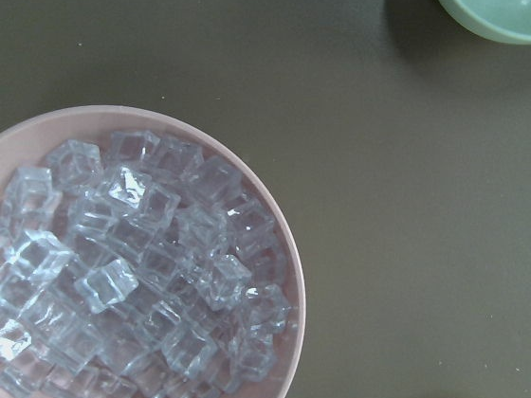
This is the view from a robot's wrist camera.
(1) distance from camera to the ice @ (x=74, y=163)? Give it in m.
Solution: 0.247
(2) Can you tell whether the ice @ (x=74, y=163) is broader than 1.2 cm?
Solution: Yes
